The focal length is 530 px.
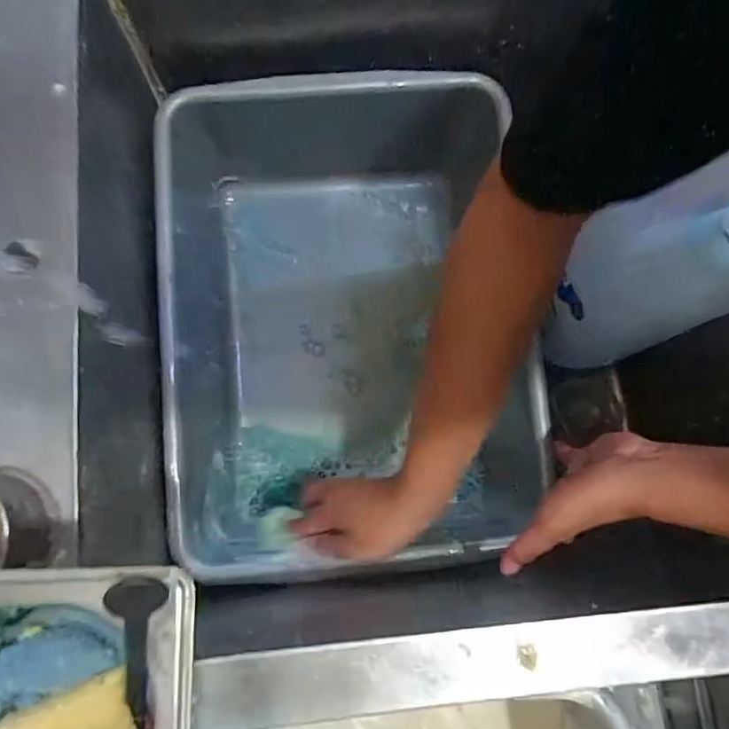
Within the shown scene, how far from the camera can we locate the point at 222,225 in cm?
61.4

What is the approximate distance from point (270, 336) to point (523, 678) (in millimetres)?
420

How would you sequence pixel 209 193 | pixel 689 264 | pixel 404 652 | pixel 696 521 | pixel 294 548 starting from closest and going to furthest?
pixel 404 652 → pixel 696 521 → pixel 689 264 → pixel 294 548 → pixel 209 193

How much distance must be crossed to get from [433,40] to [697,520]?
469 millimetres

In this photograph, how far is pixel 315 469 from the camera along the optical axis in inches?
23.26

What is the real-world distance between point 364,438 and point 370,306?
0.154m

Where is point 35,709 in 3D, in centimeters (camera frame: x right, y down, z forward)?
(-12.5, 13.1, 19.6)

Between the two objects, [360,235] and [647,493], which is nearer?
[647,493]

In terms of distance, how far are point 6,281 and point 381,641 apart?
0.329 meters

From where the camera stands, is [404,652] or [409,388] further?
[409,388]

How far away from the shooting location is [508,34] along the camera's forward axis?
1.680ft

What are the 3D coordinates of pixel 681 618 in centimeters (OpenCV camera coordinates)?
(18.2, 14.6, 30.3)

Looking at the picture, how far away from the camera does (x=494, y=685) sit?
293 millimetres

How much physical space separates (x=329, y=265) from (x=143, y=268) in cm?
24.5

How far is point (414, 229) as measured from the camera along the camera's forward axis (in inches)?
24.90

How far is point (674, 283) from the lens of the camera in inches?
14.93

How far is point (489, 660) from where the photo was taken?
29.6cm

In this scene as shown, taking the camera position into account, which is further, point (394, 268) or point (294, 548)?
point (394, 268)

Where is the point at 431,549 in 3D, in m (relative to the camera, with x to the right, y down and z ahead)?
(0.058, 0.160, 0.455)

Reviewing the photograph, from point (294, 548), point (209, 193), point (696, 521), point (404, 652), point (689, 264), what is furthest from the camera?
point (209, 193)

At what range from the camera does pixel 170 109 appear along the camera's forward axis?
19.53 inches

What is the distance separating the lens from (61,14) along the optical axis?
1.208ft

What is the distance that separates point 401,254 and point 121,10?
1.153ft
